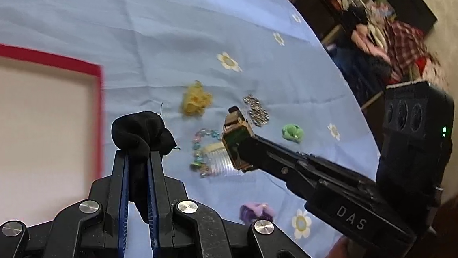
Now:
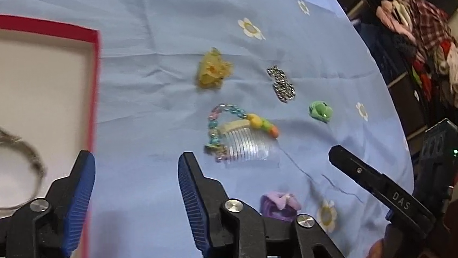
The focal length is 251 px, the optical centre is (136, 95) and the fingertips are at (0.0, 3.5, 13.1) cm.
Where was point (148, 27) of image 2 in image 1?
[140, 62]
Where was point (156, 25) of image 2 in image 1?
[147, 60]
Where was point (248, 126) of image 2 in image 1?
[226, 147]
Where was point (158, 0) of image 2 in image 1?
[147, 38]
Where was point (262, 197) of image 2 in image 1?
[241, 207]
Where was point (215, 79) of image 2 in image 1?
[198, 107]
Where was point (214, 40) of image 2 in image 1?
[196, 73]
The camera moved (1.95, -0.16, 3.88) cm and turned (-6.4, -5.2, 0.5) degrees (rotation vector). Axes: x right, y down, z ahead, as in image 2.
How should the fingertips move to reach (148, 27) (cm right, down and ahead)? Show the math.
Match in image 1: (140, 62)
Lens distortion: too large to triangulate
Estimated depth ≈ 28.1 cm
Right of the camera ≈ 1.4 cm
Down from the camera ≈ -7.8 cm
Offset = (right, down, depth) − fingertips = (1.4, -7.8, 28.1) − (0.0, 3.5, 13.1) = (1.4, -11.3, 15.0) cm
Between the fingers? no
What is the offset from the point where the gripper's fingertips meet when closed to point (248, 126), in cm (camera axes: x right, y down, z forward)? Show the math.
Match in image 1: (226, 147)
Lens distortion: small
Corrected for the turn = (226, 147) rotated by (6.4, 5.2, -0.5) degrees = (251, 119)
Parallax in y = 119 − 126 = -7 px, too small to triangulate
Estimated depth ≈ 24.5 cm
Right of the camera ≈ 11.8 cm
Down from the camera ≈ 3.3 cm
Offset = (right, down, depth) − fingertips = (11.8, 3.3, 24.5) − (0.0, 3.5, 13.1) = (11.8, -0.2, 11.4) cm
Between the fingers? no
